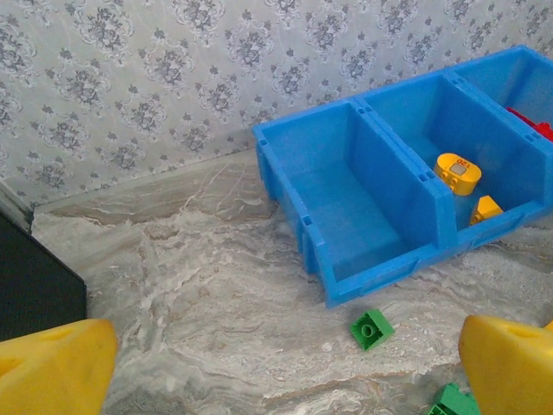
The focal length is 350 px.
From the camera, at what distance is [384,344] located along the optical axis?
385 millimetres

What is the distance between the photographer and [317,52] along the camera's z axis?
52.5 cm

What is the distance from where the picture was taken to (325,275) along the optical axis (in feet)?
1.17

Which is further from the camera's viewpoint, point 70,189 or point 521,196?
point 70,189

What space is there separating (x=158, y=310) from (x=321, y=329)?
0.20 meters

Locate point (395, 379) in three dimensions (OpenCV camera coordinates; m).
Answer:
(0.126, 0.183, 0.362)

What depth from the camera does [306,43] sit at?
50.9cm

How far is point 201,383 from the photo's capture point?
1.230 ft

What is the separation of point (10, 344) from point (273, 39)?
0.50m

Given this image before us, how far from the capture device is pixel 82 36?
41.7 centimetres

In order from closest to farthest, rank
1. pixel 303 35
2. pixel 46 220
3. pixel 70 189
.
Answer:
pixel 303 35 < pixel 46 220 < pixel 70 189

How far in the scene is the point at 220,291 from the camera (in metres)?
0.44

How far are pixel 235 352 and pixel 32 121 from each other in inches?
16.36

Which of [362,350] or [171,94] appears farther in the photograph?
[171,94]

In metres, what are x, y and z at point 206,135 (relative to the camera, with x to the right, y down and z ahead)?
(-0.117, -0.120, 0.577)

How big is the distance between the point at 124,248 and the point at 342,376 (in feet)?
1.11

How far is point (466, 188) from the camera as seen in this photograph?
0.48 m
